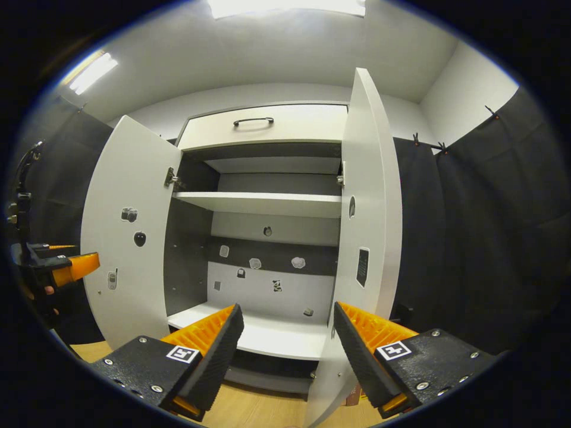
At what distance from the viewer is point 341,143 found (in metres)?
0.194

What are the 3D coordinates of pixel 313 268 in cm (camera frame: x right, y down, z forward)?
(4.6, 10.1, 29.4)

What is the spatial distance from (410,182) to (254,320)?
0.515 m

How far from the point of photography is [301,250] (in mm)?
302

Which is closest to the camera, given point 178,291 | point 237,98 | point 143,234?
point 143,234

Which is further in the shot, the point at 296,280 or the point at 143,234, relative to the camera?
the point at 296,280

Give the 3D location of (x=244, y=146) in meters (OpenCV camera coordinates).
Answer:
(-0.052, -0.096, 0.221)

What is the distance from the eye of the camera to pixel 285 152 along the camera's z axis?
0.774 ft

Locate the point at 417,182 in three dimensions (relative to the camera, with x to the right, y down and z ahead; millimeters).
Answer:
(361, -100, 425)

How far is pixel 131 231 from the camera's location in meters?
0.154

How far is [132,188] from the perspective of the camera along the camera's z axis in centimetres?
15.1

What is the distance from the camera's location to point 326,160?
25.2 cm

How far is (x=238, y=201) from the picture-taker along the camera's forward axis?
0.223 metres

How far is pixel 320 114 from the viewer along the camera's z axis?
21.2 cm

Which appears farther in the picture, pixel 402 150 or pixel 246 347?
pixel 402 150

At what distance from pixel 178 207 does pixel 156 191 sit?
0.182ft

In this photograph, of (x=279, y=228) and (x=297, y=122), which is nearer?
(x=297, y=122)

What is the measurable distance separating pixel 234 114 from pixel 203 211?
0.603 feet

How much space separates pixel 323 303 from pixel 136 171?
335 millimetres

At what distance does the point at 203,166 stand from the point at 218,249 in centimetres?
16.6

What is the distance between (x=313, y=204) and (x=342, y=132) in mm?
103

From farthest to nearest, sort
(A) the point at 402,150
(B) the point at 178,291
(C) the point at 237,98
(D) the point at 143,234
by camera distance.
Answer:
(C) the point at 237,98 → (A) the point at 402,150 → (B) the point at 178,291 → (D) the point at 143,234

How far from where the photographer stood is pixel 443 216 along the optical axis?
0.386m
